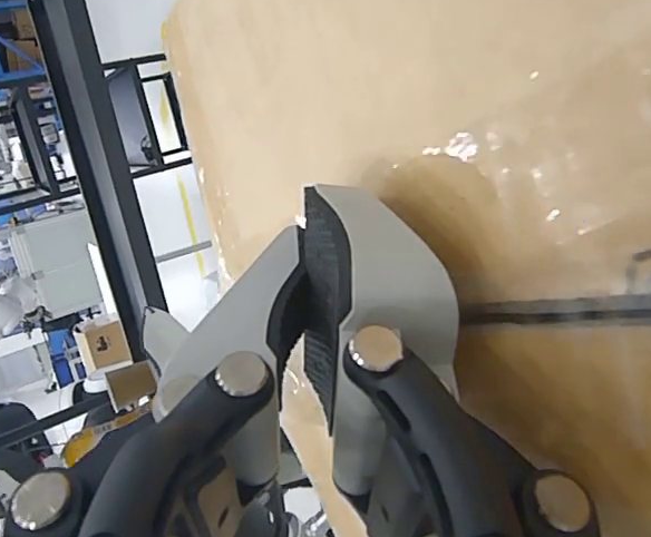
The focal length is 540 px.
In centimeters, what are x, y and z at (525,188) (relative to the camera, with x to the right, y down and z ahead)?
(3.0, -1.1, 8.2)

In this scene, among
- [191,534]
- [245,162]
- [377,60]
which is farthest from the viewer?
[245,162]

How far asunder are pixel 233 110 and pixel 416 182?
3.68 inches

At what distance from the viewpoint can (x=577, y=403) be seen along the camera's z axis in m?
0.09

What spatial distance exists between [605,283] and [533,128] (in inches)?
0.95

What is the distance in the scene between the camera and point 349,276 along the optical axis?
0.306 ft

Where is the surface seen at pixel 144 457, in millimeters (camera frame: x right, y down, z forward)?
(-24, 25, 73)

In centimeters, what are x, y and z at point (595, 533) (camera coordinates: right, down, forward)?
(3.3, 3.3, 7.0)

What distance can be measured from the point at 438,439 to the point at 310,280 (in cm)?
4.4

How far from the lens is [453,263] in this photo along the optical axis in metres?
0.10

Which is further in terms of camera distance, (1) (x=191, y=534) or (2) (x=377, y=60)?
(2) (x=377, y=60)

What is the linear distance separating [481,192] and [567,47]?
2.9 centimetres

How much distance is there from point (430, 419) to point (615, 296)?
0.03 meters

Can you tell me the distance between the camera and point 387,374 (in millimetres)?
82

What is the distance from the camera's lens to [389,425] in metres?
0.08

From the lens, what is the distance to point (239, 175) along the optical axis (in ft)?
0.62

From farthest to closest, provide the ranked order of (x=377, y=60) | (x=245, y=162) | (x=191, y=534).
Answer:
1. (x=245, y=162)
2. (x=377, y=60)
3. (x=191, y=534)

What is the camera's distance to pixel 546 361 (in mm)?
91

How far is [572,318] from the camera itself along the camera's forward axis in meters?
0.08

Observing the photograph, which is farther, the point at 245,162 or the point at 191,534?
the point at 245,162

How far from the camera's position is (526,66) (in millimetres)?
73
